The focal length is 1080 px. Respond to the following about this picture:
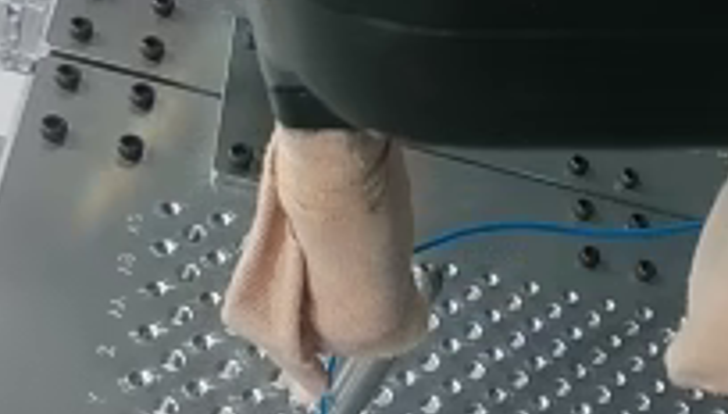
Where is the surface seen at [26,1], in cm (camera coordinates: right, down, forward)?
(-15.2, -9.3, 52.2)

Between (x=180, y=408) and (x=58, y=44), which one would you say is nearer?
(x=180, y=408)

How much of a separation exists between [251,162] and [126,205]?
0.056 m

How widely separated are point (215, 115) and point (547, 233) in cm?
16.1

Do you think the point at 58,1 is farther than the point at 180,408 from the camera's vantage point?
Yes

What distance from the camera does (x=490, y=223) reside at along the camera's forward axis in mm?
503

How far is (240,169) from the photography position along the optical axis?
18.47 inches

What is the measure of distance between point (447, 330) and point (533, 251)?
0.070 metres

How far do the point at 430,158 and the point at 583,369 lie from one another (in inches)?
4.92

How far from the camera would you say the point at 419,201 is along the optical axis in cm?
49.8

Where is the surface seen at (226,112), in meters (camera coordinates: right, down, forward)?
(-0.059, -0.041, 0.485)

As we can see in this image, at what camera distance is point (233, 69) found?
50.3cm

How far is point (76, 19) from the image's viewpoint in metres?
0.496

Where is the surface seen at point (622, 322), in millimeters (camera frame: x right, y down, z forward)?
(119, 54, 490)

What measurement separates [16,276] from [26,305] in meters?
0.013

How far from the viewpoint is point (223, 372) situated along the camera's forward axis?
0.415 m

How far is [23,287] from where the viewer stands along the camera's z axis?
1.341ft

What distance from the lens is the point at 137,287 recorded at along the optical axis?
423 mm

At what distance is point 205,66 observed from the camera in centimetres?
50.7

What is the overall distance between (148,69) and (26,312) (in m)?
0.136
